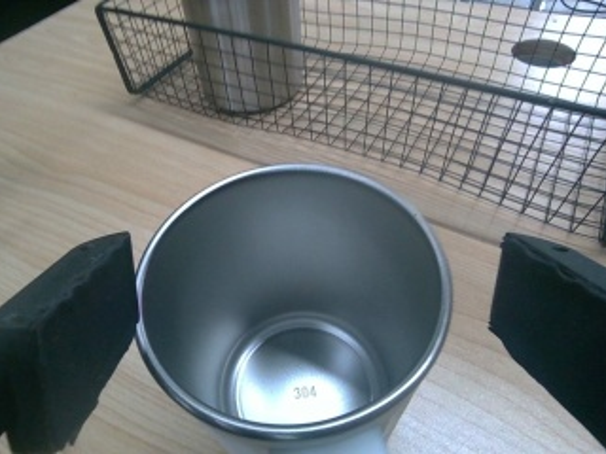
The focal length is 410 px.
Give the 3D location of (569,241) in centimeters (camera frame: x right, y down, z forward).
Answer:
(14.8, 0.8, 23.8)

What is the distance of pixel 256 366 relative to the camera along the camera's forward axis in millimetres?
170

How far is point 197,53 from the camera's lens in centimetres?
30.9

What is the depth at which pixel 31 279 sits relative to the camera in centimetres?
24.0

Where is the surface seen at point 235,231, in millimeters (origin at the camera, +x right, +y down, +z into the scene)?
(-25, 2, 149)

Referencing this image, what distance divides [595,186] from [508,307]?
0.755 feet

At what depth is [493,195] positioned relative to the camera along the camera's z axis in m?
0.263

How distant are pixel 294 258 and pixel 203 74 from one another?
0.222 m

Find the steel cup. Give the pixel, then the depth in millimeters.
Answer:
(294,305), 174 millimeters

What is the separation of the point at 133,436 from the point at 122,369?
0.033m

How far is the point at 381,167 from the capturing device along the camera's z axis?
285 mm

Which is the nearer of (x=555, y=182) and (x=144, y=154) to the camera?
(x=555, y=182)

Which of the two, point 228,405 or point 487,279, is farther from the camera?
point 487,279

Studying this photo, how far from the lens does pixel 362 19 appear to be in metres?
0.434

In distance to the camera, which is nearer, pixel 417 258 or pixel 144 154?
pixel 417 258

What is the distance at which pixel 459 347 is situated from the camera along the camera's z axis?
0.203 meters

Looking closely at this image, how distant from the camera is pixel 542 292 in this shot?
0.076 meters

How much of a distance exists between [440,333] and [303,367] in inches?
3.29
